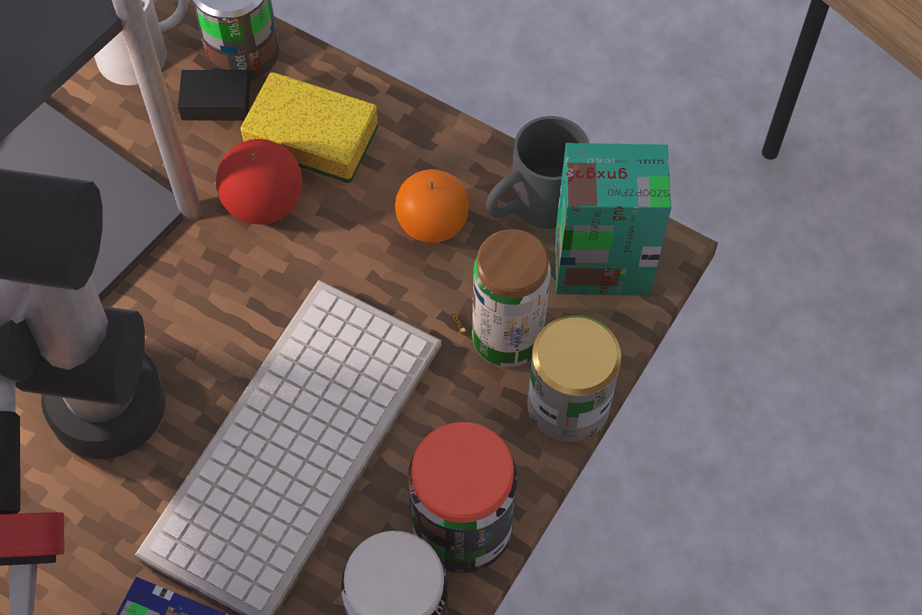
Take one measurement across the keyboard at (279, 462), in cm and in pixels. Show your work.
Real size ≈ 30.1 cm
Endpoints: (200, 593), (375, 307)
Size in the image = √((375 − 200)² + (593 − 307)²) = 335 px
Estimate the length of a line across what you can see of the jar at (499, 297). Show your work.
Real size ≈ 6.2 cm
Endpoints: (473, 297), (547, 298)
Size in the image = √((547 − 473)² + (298 − 297)²) = 74 px
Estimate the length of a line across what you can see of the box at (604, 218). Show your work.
Real size ≈ 10.0 cm
Endpoints: (557, 218), (668, 220)
Size in the image = √((668 − 557)² + (220 − 218)²) = 111 px
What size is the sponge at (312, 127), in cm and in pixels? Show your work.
Real size ≈ 11.8 cm
Endpoints: (252, 107), (368, 146)
Size in the image = √((368 − 252)² + (146 − 107)²) = 122 px
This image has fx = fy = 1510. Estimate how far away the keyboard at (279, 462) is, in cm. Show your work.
Depth = focal length × real size ÷ size in the image = 1510 × 30.1 ÷ 335 = 135.7 cm
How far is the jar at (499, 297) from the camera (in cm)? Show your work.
Depth = focal length × real size ÷ size in the image = 1510 × 6.2 ÷ 74 = 126.5 cm
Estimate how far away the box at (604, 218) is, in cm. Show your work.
Depth = focal length × real size ÷ size in the image = 1510 × 10.0 ÷ 111 = 136.0 cm
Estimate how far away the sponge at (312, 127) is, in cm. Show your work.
Depth = focal length × real size ÷ size in the image = 1510 × 11.8 ÷ 122 = 146.0 cm
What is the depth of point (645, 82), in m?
2.643
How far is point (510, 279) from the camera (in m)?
1.241
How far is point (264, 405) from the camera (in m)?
1.333
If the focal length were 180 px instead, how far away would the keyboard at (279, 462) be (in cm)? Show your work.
Depth = focal length × real size ÷ size in the image = 180 × 30.1 ÷ 335 = 16.2 cm
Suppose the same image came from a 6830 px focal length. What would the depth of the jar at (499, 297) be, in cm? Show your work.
Depth = focal length × real size ÷ size in the image = 6830 × 6.2 ÷ 74 = 572.2 cm
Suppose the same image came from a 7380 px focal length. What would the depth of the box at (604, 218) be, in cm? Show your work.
Depth = focal length × real size ÷ size in the image = 7380 × 10.0 ÷ 111 = 664.9 cm
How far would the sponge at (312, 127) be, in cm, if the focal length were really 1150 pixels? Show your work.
Depth = focal length × real size ÷ size in the image = 1150 × 11.8 ÷ 122 = 111.2 cm
